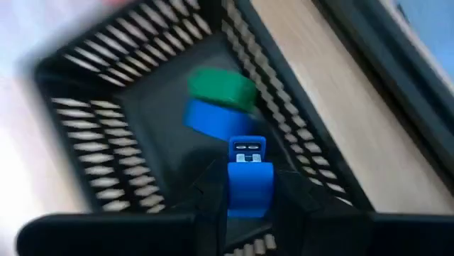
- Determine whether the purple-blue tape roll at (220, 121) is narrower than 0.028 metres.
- Yep.
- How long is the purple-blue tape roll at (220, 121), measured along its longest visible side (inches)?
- 1.6 inches.
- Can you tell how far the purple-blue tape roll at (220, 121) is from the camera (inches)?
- 5.1 inches.
